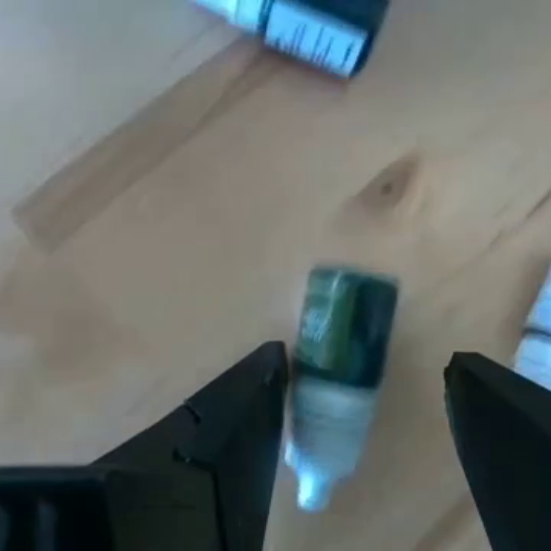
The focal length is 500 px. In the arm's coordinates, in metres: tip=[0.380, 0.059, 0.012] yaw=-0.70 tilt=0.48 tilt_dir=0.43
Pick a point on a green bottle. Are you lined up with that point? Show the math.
Green bottle: pixel (339, 355)
Spot straight below the gripper: (368, 367)
Error right in the image ≈ -0.009 m
Error up in the image ≈ 0.003 m
Image right, in the arm's axes = (cos(yaw), sin(yaw)) = (cos(-0.70), sin(-0.70)) = (0.765, -0.644)
Image up, in the arm's axes = (-sin(yaw), cos(yaw)) = (0.644, 0.765)
Move = error right × image right + error up × image up = -0.009 × (0.765, -0.644) + 0.003 × (0.644, 0.765) = (-0.005, 0.008) m
Goal = tip + move = (0.380, 0.059) + (-0.005, 0.008) = (0.375, 0.067) m
Distance to move = √((-0.005)² + 0.008²) = 0.009 m
Lined up (within 0.02 m)? 0.009 < 0.02, so yes
